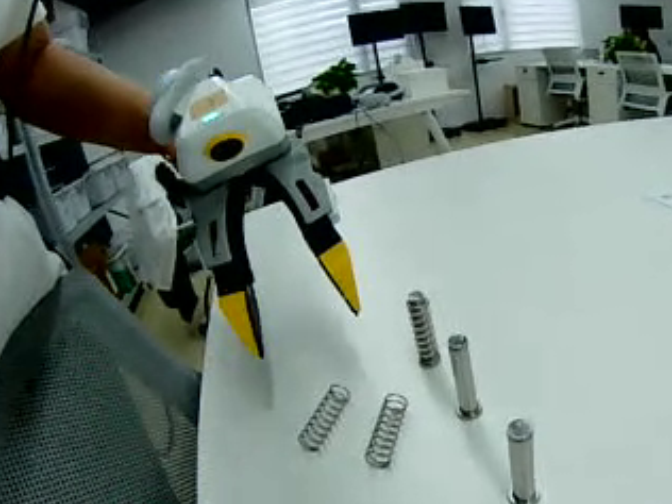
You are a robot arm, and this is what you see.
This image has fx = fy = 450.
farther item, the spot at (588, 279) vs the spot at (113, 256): The spot at (113, 256).
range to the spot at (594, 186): 570 mm.
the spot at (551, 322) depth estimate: 322 mm.
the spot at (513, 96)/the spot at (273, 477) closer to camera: The spot at (273, 477).
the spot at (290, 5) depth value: 4288 mm.
